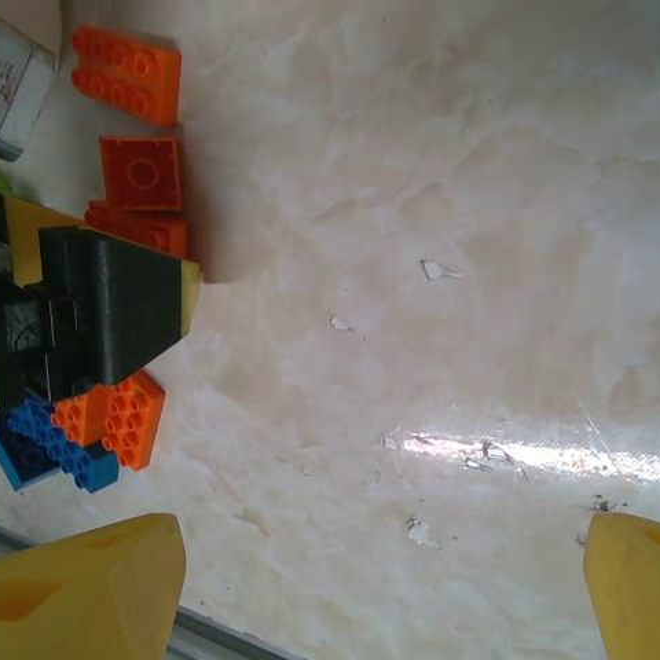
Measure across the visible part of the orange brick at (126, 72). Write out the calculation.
True span: about 3.1 cm
Endpoints: (117, 106), (136, 40)
Apparent span = sqrt((136 - 117)^2 + (106 - 40)^2) = 69 px
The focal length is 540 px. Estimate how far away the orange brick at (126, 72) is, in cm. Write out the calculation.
Depth = focal length * true span / apparent span = 540 * 3.1 / 69 = 24.3 cm
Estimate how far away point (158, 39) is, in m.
0.242
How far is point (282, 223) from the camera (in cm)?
23.1
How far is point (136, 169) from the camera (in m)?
0.244
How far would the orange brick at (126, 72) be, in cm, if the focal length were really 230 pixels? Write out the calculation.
Depth = focal length * true span / apparent span = 230 * 3.1 / 69 = 10.3 cm
